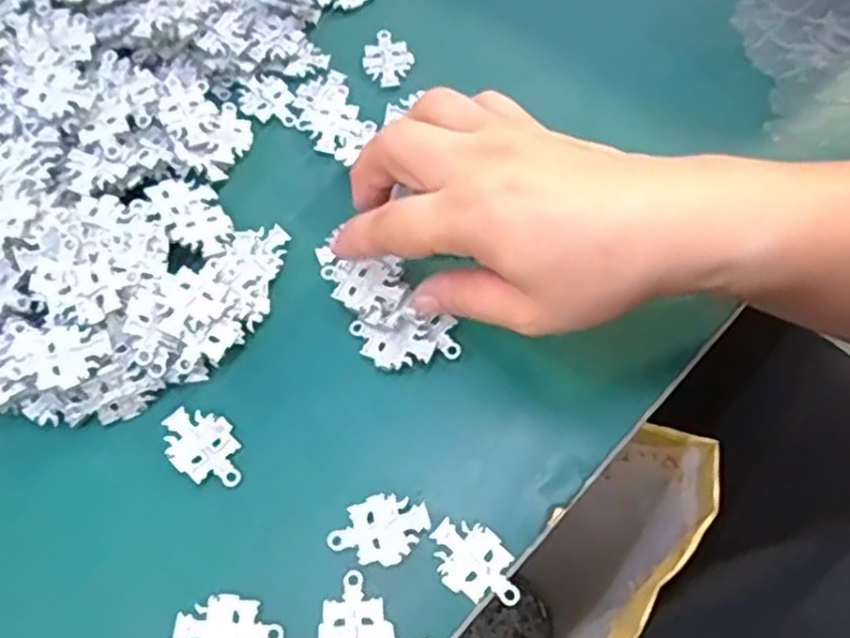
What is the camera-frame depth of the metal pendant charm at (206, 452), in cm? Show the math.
Opposite edges: (197, 410), (197, 485)
True span parallel to the image plane ≈ 3.0 cm
Span in the image = 485 - 410 = 75 px
Focal length ≈ 730 px
Depth = focal length * true span / span in the image = 730 * 3.0 / 75 = 29.2 cm
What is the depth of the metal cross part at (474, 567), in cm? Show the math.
Opposite edges: (434, 556), (514, 557)
True span parallel to the image plane ≈ 3.0 cm
Span in the image = sqrt((514 - 434)^2 + (557 - 556)^2) = 80 px
Depth = focal length * true span / span in the image = 730 * 3.0 / 80 = 27.4 cm
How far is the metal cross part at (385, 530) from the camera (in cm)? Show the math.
Opposite edges: (331, 531), (426, 531)
True span parallel to the image plane ≈ 3.6 cm
Span in the image = 426 - 331 = 95 px
Depth = focal length * true span / span in the image = 730 * 3.6 / 95 = 27.7 cm
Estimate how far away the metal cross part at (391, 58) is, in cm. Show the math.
Opposite edges: (365, 45), (406, 75)
True span parallel to the image plane ≈ 2.6 cm
Span in the image = sqrt((406 - 365)^2 + (75 - 45)^2) = 51 px
Depth = focal length * true span / span in the image = 730 * 2.6 / 51 = 37.2 cm
